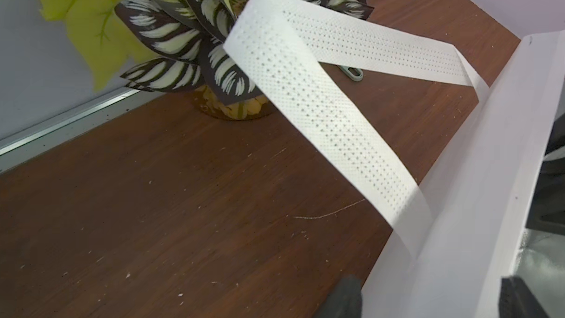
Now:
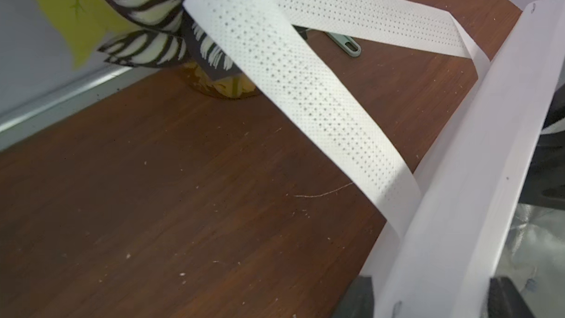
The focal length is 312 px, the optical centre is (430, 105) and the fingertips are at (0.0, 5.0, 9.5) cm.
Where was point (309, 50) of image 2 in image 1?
[334, 86]
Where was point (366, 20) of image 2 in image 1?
[378, 54]
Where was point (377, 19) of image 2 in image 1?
[388, 53]
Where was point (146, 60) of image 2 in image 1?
[163, 86]
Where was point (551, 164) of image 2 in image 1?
[548, 191]
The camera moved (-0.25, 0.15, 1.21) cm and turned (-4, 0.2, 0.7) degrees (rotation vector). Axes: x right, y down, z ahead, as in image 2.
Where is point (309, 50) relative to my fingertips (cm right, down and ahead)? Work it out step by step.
Same point in image 1: (334, 86)
Lens distortion: small, but non-square pixels can throw off triangulation
Estimated depth ≈ 11.9 cm
Right of the camera = (x − centre x) × depth / focal length = (309 − 430) × 11.9 / 312 = -4.6 cm
Down from the camera = (y − centre y) × depth / focal length = (50 − 105) × 11.9 / 312 = -2.1 cm
Offset = (right, down, depth) − fingertips = (-4.6, -2.1, 11.9) − (0.0, 5.0, 9.5) = (-4.6, -7.1, 2.4) cm
Between the fingers? no
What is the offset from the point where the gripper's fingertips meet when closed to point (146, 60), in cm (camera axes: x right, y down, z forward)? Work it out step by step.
Same point in image 1: (163, 86)
Lens distortion: small
Without the rotation = (163, 86) rotated by (4, -0.2, -0.7) degrees = (159, 67)
Disparity in x = 159 − 146 = 13 px
Pixels from centre = 159 − 430 = -271 px
Depth = (focal length × move right − pixels from centre × move ahead) / disparity = (312 × (-0.25) − (-271) × 1.21) / 13 = (-78 − (-327.91)) / 13 = 249.91 / 13 = 19.2 cm
Right of the camera ≈ -17.6 cm
Down from the camera ≈ -2.6 cm
Offset = (right, down, depth) − fingertips = (-17.6, -2.6, 19.2) − (0.0, 5.0, 9.5) = (-17.6, -7.6, 9.7) cm
Between the fingers? no
